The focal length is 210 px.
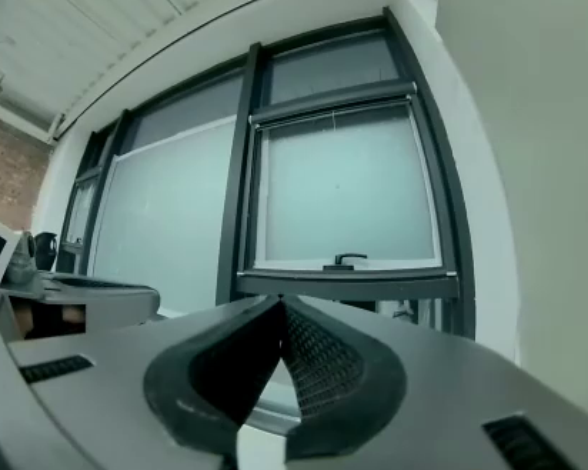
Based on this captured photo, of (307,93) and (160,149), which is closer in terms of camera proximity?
(307,93)

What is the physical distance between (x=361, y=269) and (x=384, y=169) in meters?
0.43

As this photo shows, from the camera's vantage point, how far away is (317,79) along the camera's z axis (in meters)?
1.09

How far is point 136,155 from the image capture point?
60.99 inches

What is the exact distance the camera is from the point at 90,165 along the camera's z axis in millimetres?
2004

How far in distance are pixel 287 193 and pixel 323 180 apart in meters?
0.18

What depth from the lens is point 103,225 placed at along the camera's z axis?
5.090 feet

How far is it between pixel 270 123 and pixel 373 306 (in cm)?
97.6

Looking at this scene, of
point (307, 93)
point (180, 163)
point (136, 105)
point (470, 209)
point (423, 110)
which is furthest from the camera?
point (136, 105)

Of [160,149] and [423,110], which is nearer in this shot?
[423,110]

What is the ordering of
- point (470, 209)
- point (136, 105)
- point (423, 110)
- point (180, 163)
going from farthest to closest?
point (136, 105)
point (180, 163)
point (423, 110)
point (470, 209)

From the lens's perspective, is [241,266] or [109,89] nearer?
[241,266]

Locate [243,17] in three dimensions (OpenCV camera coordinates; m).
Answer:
(-0.323, -1.409, 0.948)

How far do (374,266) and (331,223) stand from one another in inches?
9.57

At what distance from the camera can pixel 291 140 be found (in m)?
1.04

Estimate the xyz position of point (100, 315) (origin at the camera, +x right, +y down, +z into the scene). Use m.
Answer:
(-0.132, 0.063, 0.119)

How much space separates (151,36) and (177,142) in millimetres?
1109

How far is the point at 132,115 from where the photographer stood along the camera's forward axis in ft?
5.79

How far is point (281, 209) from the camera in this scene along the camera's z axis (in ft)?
3.27

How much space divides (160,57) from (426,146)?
201.3 centimetres

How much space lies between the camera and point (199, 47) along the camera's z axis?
45.29 inches

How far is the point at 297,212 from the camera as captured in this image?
96.8 centimetres

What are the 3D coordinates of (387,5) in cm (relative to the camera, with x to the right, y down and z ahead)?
(63.0, -138.2, 81.8)
